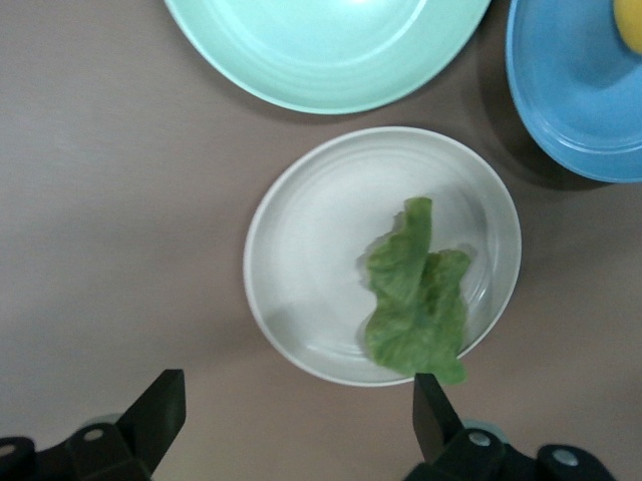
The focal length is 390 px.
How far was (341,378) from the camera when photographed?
0.305 metres

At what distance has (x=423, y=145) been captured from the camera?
25.8cm

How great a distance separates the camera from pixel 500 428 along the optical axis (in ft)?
1.195

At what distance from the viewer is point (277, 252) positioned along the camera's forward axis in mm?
284

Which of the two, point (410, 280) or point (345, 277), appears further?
point (345, 277)

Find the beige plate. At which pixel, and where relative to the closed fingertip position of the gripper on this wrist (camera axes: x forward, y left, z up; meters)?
[302, 261], offset (0.127, 0.006, 0.050)

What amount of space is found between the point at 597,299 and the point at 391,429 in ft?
0.694

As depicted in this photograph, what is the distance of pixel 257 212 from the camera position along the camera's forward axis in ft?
0.830

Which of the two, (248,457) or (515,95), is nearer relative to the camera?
(515,95)

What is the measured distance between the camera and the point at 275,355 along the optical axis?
0.321 meters

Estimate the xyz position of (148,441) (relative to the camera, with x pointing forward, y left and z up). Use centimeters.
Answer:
(12.0, 5.5, -6.1)

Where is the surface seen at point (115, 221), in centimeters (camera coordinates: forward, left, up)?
(27.6, 14.9, 1.6)

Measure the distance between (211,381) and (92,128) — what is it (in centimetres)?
21.2

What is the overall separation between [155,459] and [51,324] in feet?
0.760

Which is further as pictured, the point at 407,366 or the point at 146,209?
the point at 407,366

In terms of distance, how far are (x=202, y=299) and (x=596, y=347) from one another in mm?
341

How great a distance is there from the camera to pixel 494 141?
0.905 ft

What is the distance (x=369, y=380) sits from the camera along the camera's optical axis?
1.016ft
